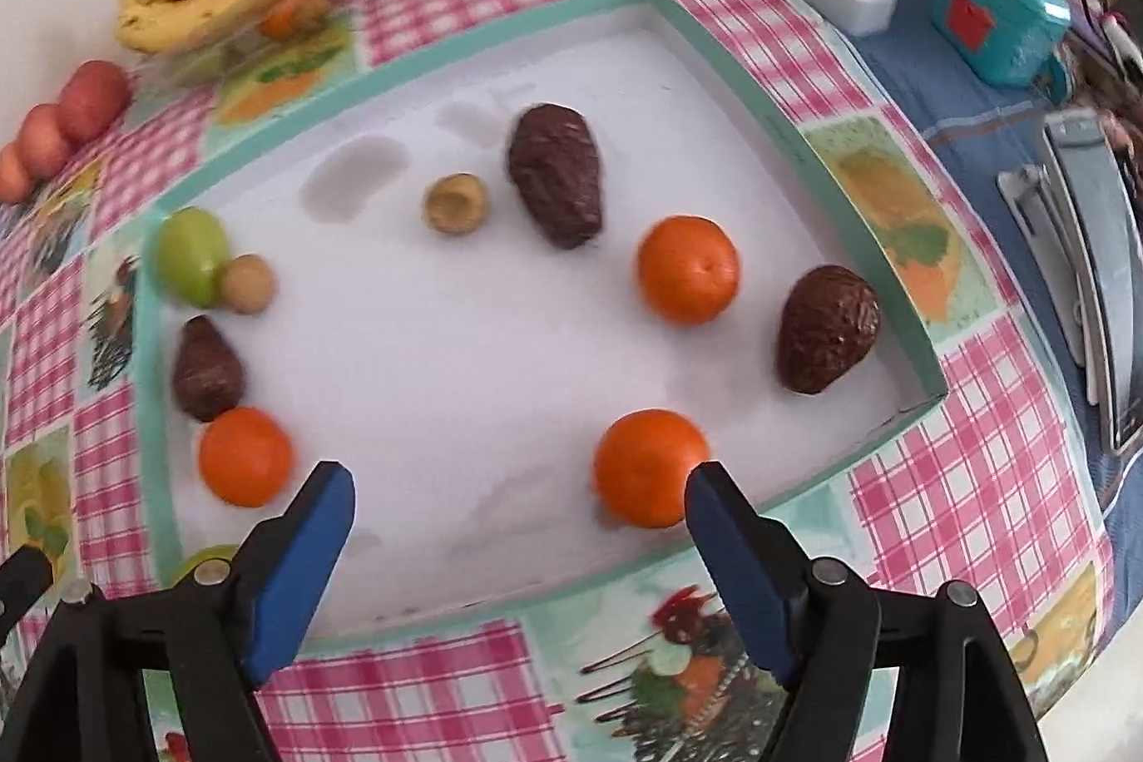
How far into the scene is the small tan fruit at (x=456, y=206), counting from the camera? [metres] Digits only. 0.187
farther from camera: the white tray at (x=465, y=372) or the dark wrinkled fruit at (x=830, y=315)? white tray
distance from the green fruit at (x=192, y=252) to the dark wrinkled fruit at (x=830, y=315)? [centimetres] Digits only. 25.3
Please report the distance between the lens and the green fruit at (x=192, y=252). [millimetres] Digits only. 196
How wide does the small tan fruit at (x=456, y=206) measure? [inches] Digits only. 1.0
